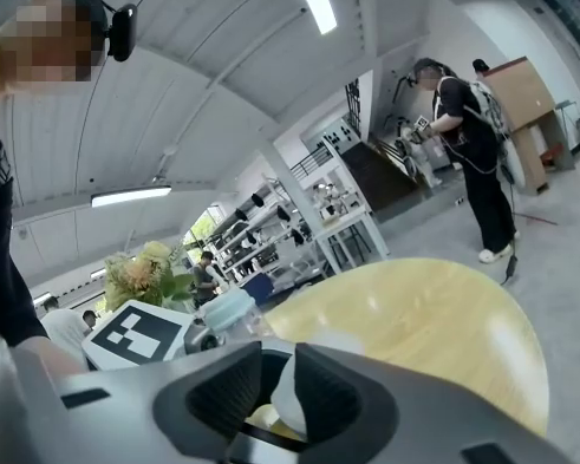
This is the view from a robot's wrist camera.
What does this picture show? A gripper is held near a round yellow table in a large indoor workspace, with several people and cluttered shelves in the background.
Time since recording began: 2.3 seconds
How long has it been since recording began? It has been 2.3 seconds.
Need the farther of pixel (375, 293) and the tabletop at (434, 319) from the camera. pixel (375, 293)
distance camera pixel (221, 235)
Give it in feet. 11.9
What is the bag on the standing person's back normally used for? A backpack is used for carrying things on your back.
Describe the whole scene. The view is tilted and wide-angled, with dark gripper jaws at the bottom and a round, pale yellow tabletop just beyond them. A bunch of flowers and a black-and-white square marker are on the left, and a person in dark clothes wearing a backpack stands on the right. Behind them are white shelves, a staircase and a high white ceiling with strip lights.
